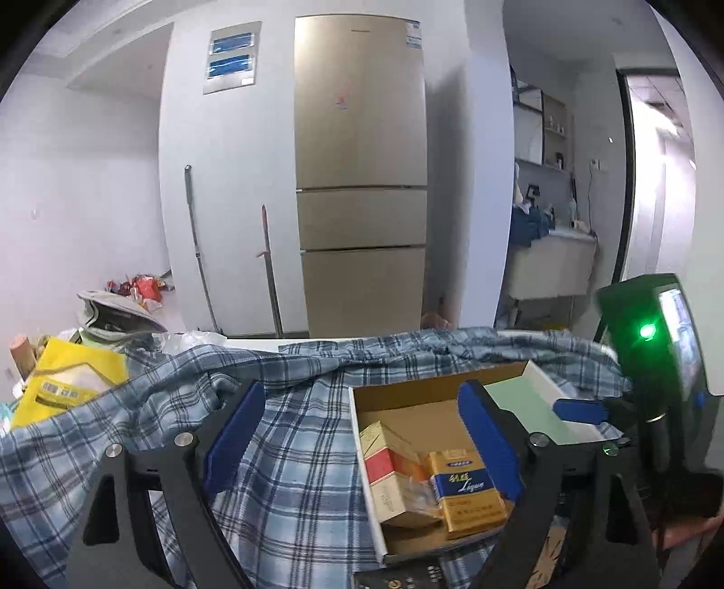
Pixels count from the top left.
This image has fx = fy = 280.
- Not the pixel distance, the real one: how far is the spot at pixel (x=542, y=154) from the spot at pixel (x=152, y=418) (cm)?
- About 226.7 cm.
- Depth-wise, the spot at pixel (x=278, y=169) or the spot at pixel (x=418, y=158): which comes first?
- The spot at pixel (x=418, y=158).
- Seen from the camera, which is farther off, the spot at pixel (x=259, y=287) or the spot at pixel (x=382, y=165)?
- The spot at pixel (x=259, y=287).
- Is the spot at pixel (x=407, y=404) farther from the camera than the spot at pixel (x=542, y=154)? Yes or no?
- No.
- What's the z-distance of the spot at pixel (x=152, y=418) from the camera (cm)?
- About 23.3 cm.
